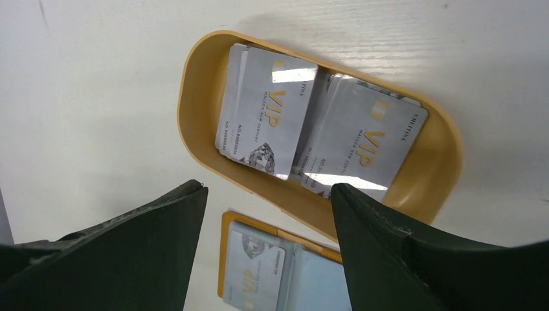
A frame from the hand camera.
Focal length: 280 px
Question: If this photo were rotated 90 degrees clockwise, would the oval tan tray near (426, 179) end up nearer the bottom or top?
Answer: Bottom

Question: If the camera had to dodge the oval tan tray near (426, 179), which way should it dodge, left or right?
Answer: Left

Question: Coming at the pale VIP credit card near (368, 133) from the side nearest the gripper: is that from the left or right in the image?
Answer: Left

